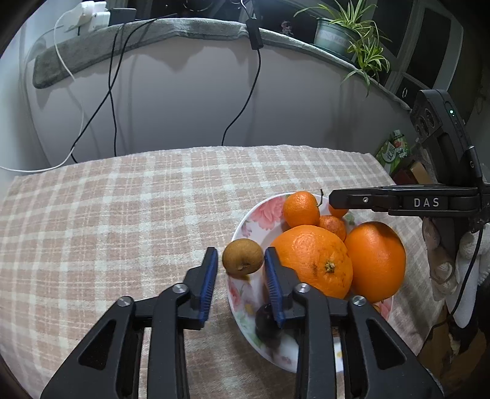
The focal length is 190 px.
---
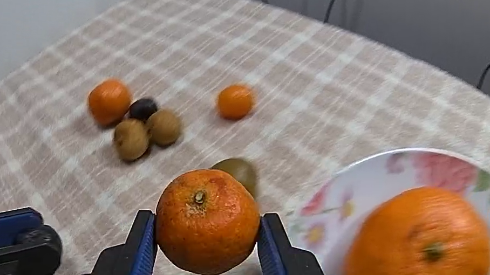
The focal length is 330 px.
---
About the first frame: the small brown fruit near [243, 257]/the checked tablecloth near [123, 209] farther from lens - The checked tablecloth
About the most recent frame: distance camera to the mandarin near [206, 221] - 10.5 cm
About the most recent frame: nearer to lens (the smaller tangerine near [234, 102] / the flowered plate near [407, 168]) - The flowered plate
